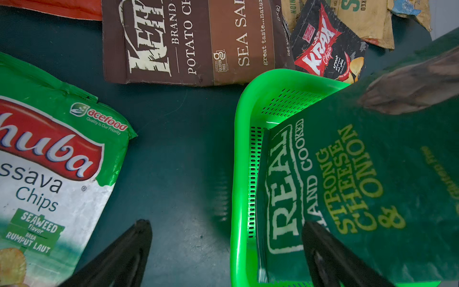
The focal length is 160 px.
What lateral correction lines the TCP up with the green basket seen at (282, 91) (cm)? Count right as positive.
7.3

Would moving the gripper 11 cm in its pointing direction leave it still before the green basket?
Yep.

